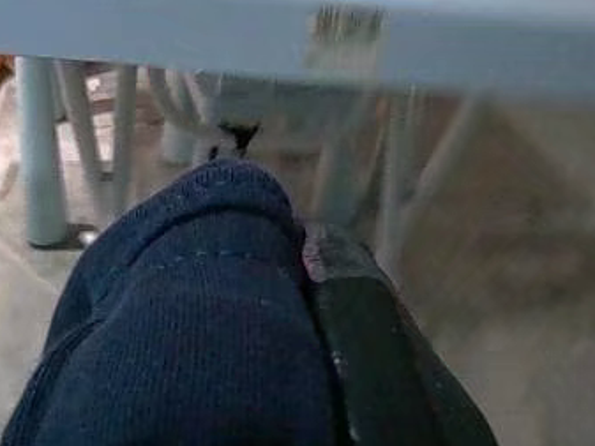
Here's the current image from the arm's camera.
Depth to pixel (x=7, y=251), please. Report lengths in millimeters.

1179

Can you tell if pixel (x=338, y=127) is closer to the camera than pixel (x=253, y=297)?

No

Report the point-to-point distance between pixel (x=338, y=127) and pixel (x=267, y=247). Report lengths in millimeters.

837

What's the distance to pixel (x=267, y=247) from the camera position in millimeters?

80

